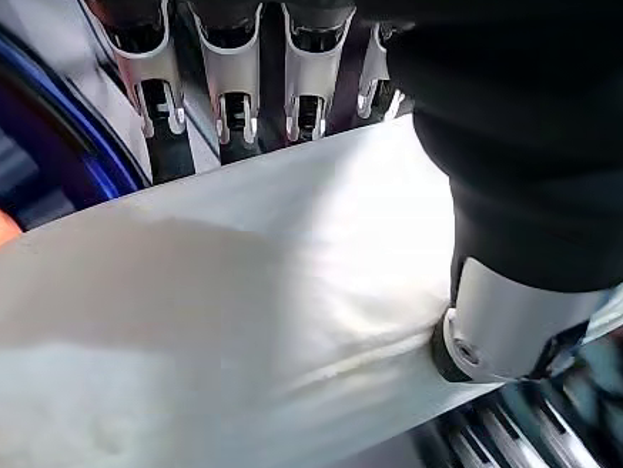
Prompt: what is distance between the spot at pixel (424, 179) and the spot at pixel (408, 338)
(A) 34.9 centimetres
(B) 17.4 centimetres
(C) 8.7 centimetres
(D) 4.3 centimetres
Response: D

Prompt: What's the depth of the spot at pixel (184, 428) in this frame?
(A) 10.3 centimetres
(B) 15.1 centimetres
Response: A

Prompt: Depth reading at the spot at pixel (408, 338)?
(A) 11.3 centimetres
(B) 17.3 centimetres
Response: A

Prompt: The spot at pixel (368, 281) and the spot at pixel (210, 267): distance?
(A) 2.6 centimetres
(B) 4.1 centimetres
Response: B

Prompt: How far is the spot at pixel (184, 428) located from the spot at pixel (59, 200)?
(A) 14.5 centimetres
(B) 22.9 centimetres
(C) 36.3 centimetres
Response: C

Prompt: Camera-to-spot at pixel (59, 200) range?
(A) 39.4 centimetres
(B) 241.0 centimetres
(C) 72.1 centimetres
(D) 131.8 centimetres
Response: A

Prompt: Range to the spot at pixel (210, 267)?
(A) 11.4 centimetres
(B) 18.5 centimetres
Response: A

